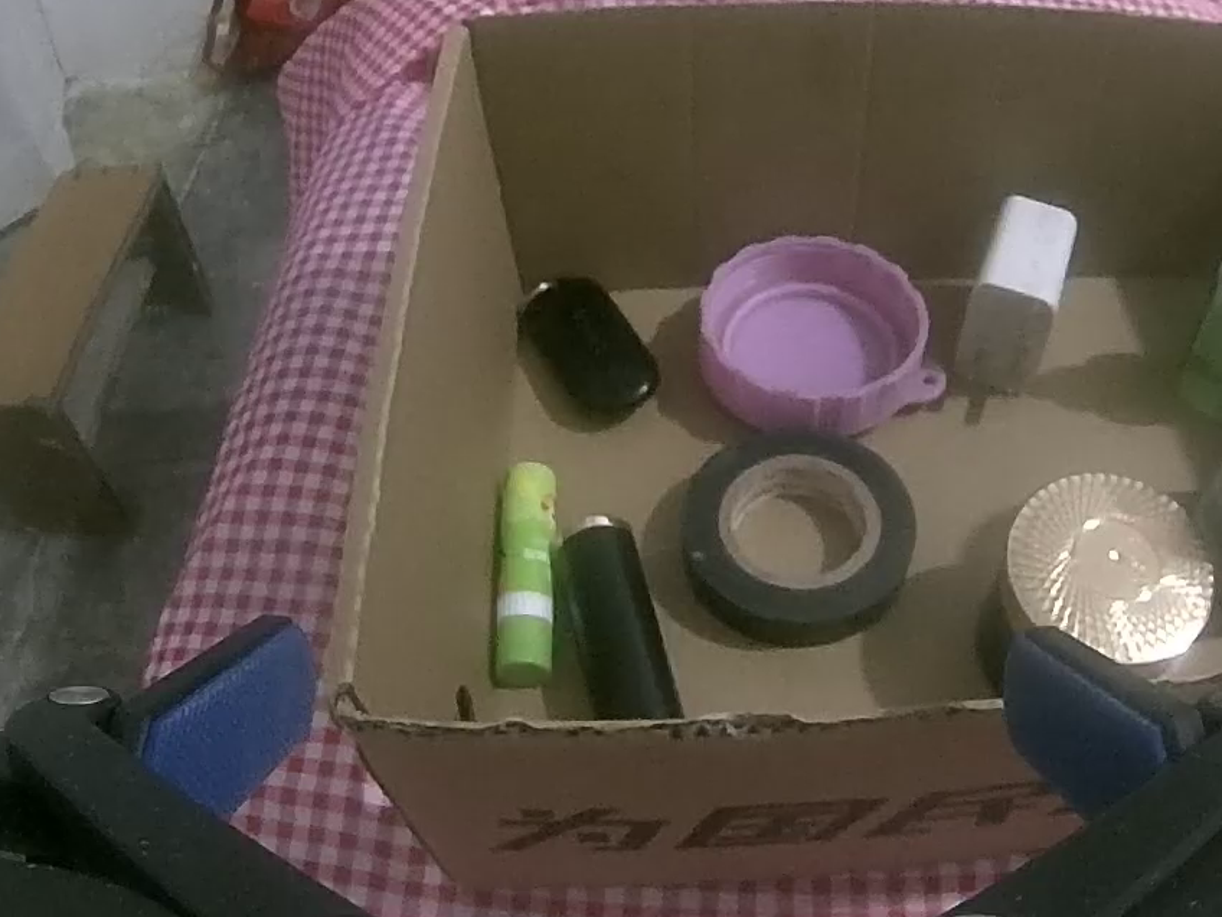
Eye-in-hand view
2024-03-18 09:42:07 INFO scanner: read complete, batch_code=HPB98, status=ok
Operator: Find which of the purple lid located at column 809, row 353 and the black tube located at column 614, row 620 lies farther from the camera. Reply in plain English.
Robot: I think the purple lid.
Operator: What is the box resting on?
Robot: A red and white checkered cloth
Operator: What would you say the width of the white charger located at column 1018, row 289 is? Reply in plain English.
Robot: Looks like 1.0 inches.
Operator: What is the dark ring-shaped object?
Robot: It is a roll of tape.
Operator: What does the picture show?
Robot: An open cardboard box holding several small household items, seen between the blue-padded jaws of a gripper.
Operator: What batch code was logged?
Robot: HPB98
